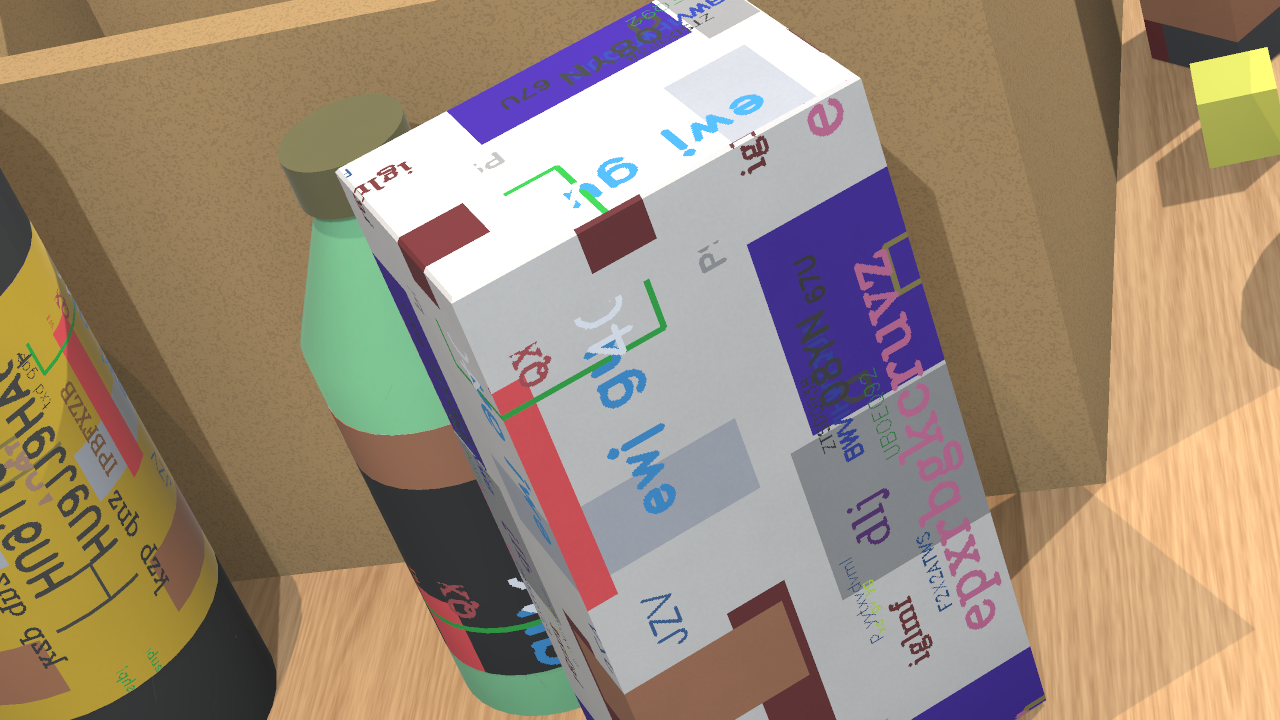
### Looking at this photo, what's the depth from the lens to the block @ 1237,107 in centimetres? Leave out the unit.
69.8

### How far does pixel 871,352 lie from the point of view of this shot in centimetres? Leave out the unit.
50.0

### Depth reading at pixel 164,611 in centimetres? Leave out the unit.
61.1

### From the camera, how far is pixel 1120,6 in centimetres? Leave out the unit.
78.8

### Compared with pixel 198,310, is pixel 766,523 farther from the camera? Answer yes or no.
No

